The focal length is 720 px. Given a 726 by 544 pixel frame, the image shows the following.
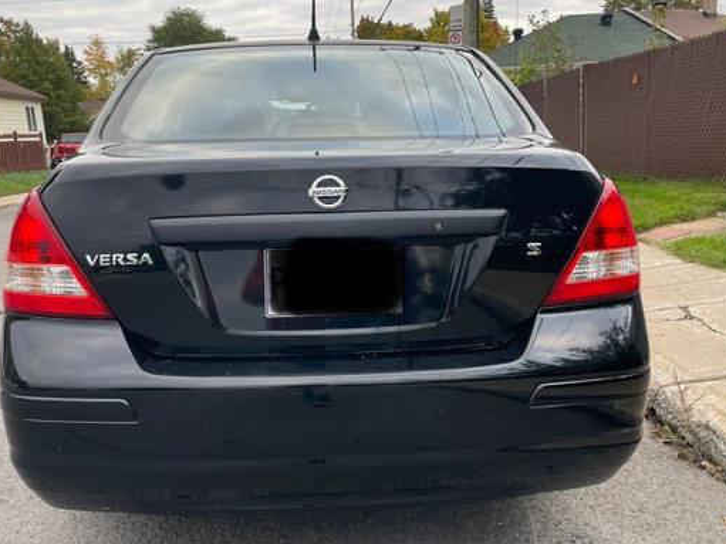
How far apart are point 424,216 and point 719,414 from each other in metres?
1.95

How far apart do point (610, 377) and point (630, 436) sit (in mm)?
203

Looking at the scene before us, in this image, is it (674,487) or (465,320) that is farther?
(674,487)

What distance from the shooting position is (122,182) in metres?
1.83

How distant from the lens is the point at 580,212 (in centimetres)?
194

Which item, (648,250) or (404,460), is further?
(648,250)

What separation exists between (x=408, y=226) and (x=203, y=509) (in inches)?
35.7

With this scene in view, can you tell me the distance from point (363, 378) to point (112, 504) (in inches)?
29.7

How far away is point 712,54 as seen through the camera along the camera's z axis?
878 cm

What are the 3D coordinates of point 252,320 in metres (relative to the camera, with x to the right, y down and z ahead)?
(-0.28, 0.12, 1.81)

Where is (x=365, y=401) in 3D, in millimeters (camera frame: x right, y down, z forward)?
(7, 322, 1797)

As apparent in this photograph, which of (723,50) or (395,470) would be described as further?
(723,50)

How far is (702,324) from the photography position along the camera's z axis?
4.38 meters

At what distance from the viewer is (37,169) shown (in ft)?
96.1

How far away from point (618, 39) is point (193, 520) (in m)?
41.5

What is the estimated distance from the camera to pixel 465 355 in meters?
1.87

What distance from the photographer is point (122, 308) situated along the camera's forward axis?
1.82 m

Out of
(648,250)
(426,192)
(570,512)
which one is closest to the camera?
(426,192)

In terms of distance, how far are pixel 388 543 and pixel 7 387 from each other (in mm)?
1277

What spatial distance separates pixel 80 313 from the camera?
1839 mm

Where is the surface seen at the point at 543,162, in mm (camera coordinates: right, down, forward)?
(482, -293, 1941)

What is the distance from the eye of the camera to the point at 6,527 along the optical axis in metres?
2.51

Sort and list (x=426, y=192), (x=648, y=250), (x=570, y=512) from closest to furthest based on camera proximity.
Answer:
(x=426, y=192)
(x=570, y=512)
(x=648, y=250)
